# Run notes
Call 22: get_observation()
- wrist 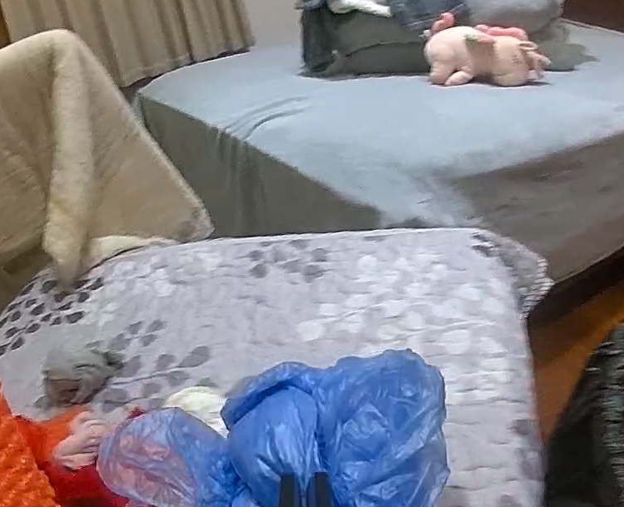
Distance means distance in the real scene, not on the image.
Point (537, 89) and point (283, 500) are 1253 mm apart.
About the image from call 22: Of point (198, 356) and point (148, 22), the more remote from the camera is point (148, 22).
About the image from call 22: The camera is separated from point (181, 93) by 1716 mm.
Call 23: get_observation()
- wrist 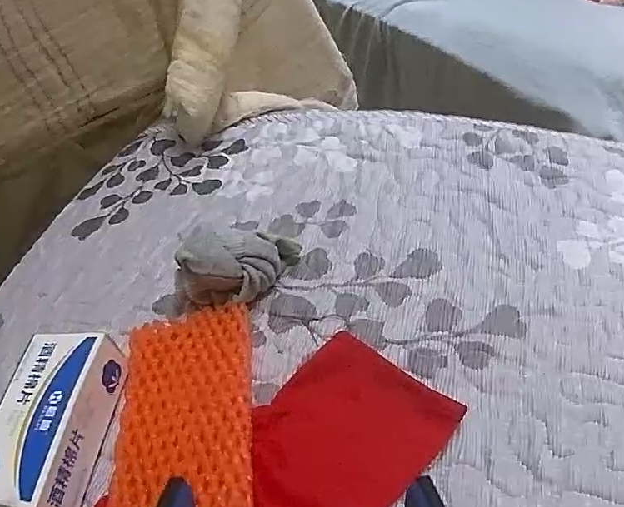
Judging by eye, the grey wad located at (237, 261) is 273 mm from the camera.
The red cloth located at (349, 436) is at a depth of 217 mm.
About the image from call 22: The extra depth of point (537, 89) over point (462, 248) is 639 mm.
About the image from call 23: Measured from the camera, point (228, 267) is 270 mm away.
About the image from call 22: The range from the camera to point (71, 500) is 274 mm.
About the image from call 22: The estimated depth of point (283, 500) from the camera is 102 mm.
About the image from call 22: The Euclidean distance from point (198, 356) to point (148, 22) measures 2393 mm.
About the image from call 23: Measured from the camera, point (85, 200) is 428 mm away.
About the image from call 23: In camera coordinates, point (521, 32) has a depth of 710 mm.
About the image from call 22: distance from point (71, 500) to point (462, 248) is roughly 402 mm
